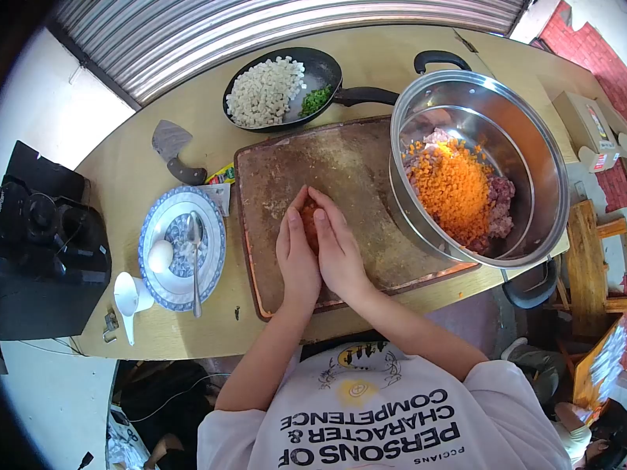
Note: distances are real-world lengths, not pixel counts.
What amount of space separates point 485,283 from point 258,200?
0.403 metres

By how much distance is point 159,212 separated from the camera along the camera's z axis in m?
0.408

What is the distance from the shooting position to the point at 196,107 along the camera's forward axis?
1.556ft

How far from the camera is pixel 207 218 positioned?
39.3 centimetres

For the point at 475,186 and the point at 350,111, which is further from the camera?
the point at 350,111

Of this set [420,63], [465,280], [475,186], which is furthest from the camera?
[465,280]

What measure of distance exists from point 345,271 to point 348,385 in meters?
0.141

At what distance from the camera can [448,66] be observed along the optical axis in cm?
23.3

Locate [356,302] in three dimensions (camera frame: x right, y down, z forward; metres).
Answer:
(0.049, 0.080, 0.274)

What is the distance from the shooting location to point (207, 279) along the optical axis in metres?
0.371

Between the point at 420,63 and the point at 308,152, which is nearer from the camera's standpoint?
the point at 420,63

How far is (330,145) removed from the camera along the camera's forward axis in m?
0.383

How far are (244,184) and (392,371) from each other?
1.219 ft

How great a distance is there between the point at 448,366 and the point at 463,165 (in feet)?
0.890

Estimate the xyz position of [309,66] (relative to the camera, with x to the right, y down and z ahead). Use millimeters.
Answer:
(-22, -372, 438)

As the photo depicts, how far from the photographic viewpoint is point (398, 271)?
33.8 cm

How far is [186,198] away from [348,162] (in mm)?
297

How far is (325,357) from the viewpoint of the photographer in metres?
0.353

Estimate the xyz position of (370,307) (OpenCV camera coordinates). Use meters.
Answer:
(0.066, 0.086, 0.270)

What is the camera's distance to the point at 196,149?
0.446 metres

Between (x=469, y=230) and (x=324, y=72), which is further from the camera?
(x=324, y=72)

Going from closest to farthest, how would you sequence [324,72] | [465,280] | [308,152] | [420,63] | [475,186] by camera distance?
[420,63]
[475,186]
[465,280]
[308,152]
[324,72]

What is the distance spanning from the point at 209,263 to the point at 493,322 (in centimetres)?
161.3
